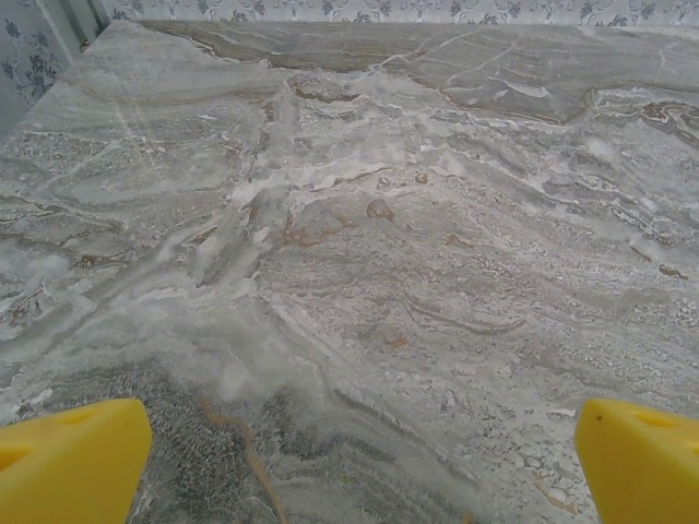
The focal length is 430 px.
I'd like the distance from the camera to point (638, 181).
I'd say 23 centimeters.

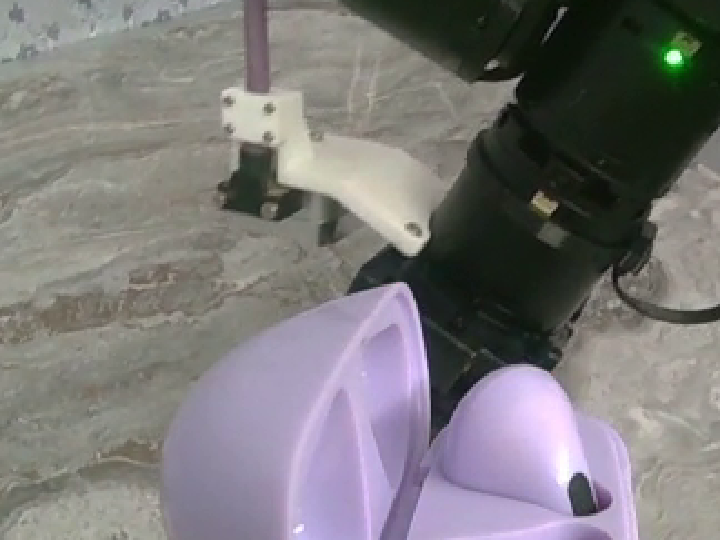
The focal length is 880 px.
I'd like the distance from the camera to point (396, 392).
I'd say 9 centimeters.

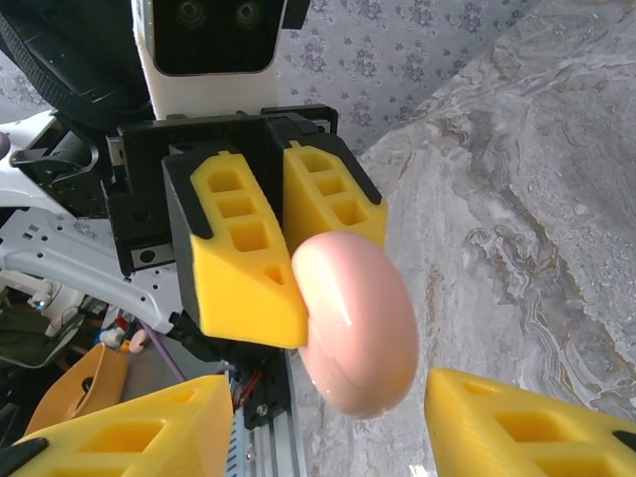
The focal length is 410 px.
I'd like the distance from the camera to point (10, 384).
I'd say 301 centimeters.

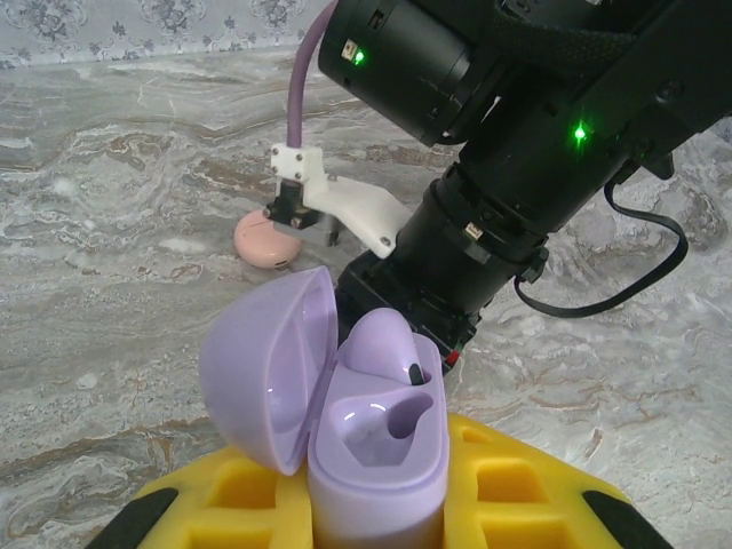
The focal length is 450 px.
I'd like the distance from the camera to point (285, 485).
I'd say 6 centimeters.

